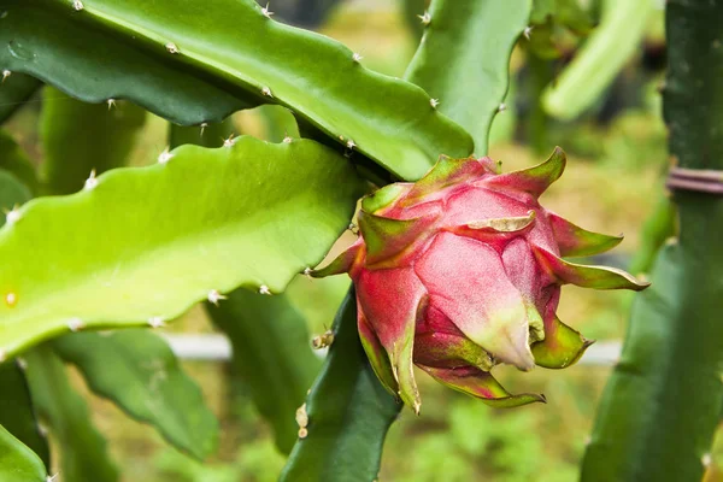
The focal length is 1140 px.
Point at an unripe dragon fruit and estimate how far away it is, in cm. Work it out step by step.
Pixel: (469, 278)
Endpoints: (358, 310), (621, 237)
Apparent size = √((621 - 358)² + (310 - 237)²) = 273 px
Physical size ≈ 12.0 cm
Distance from the camera = focal length · physical size / apparent size = 1140 · 12.0 / 273 = 50.1 cm
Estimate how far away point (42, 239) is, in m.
0.455
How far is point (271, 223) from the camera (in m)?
0.525
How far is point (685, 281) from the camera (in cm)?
69.3
